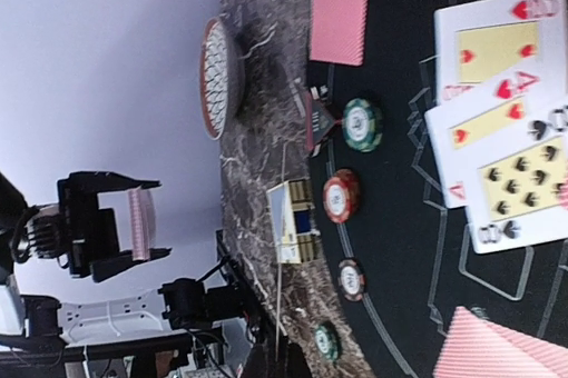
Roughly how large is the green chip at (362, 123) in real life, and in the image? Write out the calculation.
Actual size ≈ 4.0 cm
Edge pixels: (362, 99), (362, 151)
Size in the image = 151 - 99 = 52 px
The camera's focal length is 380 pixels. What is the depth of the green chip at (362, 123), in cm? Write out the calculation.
Distance = focal length * actual size / size in the image = 380 * 4.0 / 52 = 29.2 cm
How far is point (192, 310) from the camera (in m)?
0.598
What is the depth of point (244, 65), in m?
0.576
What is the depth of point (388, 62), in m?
0.262
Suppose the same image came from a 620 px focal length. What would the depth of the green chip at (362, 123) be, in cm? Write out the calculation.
Distance = focal length * actual size / size in the image = 620 * 4.0 / 52 = 47.7 cm
